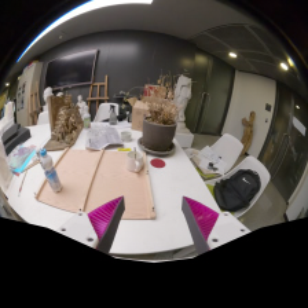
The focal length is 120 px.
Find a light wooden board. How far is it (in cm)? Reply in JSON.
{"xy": [72, 179], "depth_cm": 48.0}
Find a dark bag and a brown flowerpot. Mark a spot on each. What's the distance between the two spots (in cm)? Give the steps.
Dark bag: pixel (237, 191), depth ~ 76.6 cm
Brown flowerpot: pixel (160, 135), depth ~ 72.0 cm
Offset across the image ~ 76.3 cm
Depth offset = 76.6 - 72.0 = 4.6 cm
Total distance = sqrt(offset across the image**2 + depth offset**2) = sqrt(76.3**2 + 4.6**2) = 76.4 cm
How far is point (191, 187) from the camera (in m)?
0.574
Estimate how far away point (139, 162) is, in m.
0.592
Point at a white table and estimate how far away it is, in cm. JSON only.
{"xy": [165, 220], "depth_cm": 40.2}
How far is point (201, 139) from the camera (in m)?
3.296
